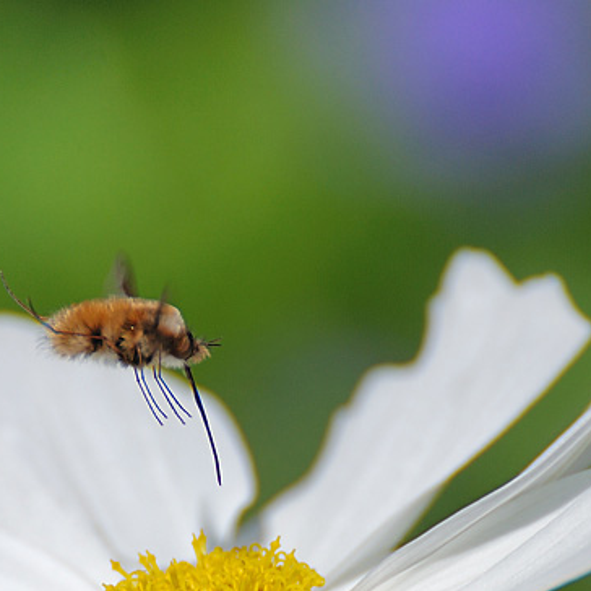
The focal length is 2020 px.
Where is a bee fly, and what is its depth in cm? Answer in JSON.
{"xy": [130, 341], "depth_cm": 12.4}
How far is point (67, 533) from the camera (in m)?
0.14
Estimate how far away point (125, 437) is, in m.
0.15
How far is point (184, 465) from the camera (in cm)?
14.7
